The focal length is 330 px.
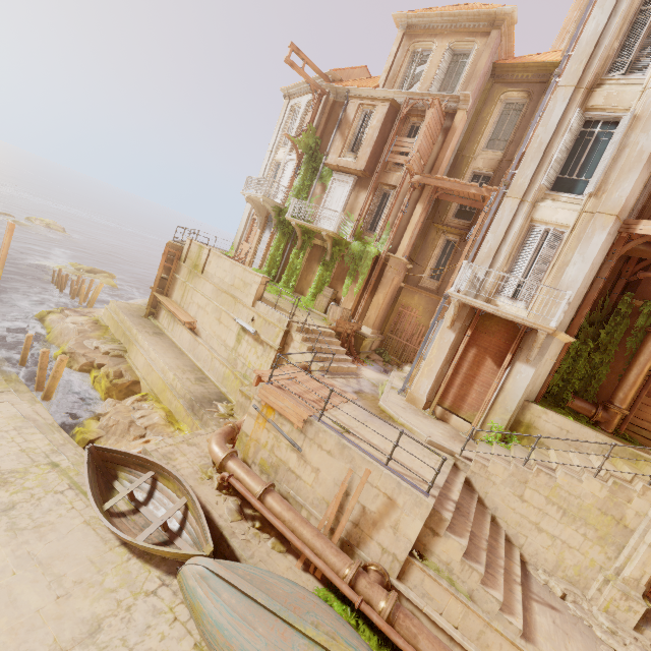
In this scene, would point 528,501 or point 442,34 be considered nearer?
point 528,501

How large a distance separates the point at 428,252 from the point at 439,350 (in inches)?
323

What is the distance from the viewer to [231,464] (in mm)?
8977

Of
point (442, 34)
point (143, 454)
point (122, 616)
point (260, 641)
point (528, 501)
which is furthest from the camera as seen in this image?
point (442, 34)

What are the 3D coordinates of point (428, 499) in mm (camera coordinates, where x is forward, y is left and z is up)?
(7070, -2243, -3789)

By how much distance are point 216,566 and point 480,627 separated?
5.44 m

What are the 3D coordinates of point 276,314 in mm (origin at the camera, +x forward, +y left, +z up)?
(14234, 2157, 467)

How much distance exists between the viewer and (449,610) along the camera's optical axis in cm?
679

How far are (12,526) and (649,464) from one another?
1639 cm

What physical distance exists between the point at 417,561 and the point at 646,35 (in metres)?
16.8

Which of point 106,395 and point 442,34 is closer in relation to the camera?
point 106,395

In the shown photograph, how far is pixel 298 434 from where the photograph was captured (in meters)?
8.73

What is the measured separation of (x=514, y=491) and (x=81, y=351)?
66.1 ft

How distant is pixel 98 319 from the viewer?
21.3 metres

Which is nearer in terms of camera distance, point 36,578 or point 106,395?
point 36,578

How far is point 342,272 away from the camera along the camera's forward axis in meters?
19.4

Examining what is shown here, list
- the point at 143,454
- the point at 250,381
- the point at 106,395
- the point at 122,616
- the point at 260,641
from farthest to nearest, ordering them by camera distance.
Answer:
the point at 106,395 → the point at 250,381 → the point at 143,454 → the point at 122,616 → the point at 260,641

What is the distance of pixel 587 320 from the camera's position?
11.6 m

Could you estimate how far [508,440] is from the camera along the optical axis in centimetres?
1106

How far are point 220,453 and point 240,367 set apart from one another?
240 inches

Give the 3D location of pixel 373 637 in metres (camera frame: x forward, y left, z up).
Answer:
(7.01, -1.04, -6.72)

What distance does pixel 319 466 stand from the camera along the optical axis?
27.4ft

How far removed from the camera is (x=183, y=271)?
774 inches
